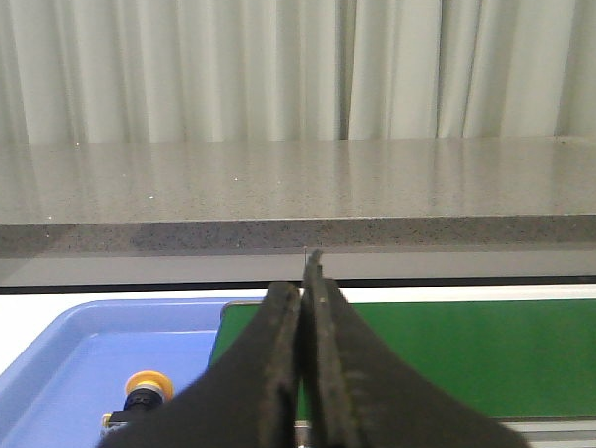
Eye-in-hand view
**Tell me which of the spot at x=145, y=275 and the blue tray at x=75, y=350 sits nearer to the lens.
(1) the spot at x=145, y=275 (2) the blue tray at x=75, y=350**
2

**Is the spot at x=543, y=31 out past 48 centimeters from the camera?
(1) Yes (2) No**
1

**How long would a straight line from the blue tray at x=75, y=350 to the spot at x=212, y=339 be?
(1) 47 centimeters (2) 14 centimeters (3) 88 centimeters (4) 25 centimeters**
2

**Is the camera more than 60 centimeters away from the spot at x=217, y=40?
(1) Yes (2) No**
1

